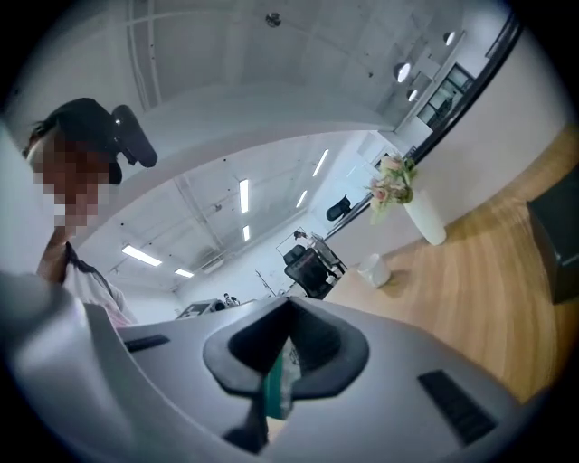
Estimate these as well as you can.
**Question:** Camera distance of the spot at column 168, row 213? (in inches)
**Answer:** 94 in

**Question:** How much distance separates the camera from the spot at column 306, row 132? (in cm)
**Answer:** 162 cm

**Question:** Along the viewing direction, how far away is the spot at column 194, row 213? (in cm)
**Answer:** 297 cm

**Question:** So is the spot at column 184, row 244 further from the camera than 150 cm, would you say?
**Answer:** yes

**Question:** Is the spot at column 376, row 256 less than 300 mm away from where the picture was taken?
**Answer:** no

